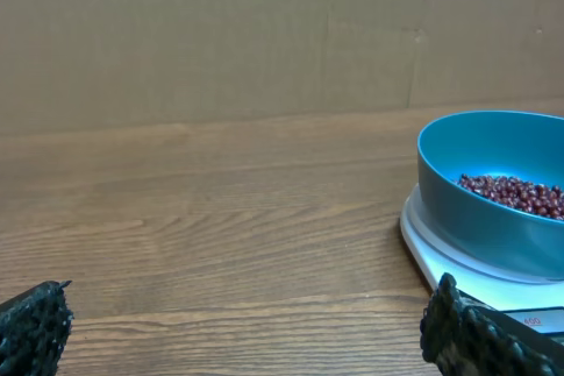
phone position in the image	not in the image
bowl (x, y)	column 520, row 221
